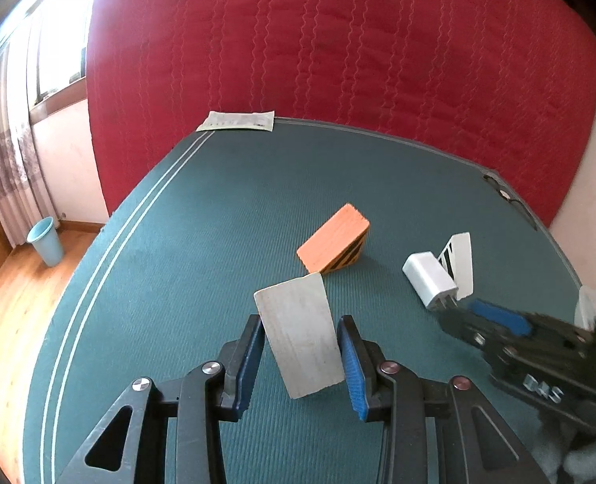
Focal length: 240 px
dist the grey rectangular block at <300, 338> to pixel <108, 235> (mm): 217
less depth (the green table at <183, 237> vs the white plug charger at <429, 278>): white plug charger
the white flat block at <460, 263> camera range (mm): 179
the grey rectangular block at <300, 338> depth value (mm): 95
